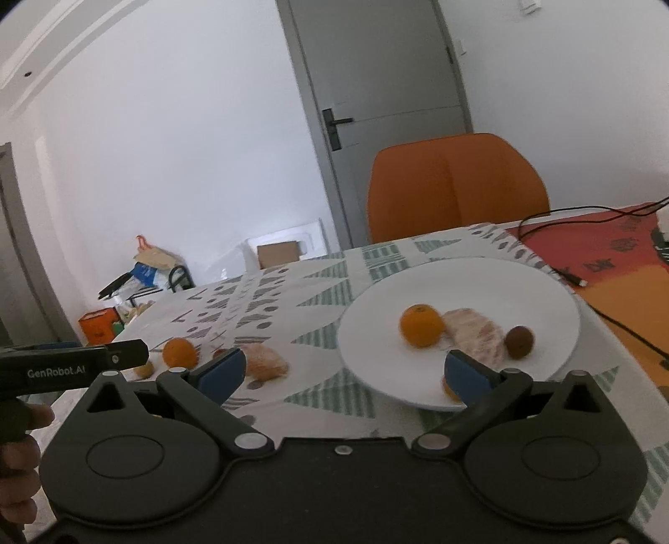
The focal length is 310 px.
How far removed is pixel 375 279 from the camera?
1.341 feet

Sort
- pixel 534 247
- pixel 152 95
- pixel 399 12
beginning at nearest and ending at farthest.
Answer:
pixel 534 247
pixel 399 12
pixel 152 95

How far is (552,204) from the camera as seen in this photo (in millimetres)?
986

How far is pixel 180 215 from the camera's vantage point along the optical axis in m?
1.721

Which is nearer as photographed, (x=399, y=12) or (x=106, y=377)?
(x=106, y=377)

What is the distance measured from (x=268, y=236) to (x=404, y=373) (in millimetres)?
1629

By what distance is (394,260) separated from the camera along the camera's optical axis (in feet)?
1.456

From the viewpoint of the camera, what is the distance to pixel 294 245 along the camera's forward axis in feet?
5.742

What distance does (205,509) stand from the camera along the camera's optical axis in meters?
0.036

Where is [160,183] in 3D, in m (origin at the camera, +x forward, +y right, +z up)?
(1.640, -1.143, 0.577)

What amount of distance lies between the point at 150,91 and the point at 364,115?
52.90 inches

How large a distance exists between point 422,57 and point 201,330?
1.708 meters

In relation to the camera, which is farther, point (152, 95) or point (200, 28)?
point (152, 95)

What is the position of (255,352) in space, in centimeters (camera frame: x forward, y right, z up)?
(30.0, -8.9, -7.6)

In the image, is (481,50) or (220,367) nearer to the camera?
(220,367)

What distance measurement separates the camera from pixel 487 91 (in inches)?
46.68

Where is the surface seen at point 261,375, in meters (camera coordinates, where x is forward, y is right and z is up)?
(0.276, -0.077, -0.093)

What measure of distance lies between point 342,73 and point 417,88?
411mm

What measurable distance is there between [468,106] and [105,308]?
9.470ft

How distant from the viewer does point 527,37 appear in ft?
2.317

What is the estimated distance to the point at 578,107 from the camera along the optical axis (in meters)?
0.640

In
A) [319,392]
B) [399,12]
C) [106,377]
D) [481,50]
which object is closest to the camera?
[106,377]

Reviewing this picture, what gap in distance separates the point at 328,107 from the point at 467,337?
5.152 ft
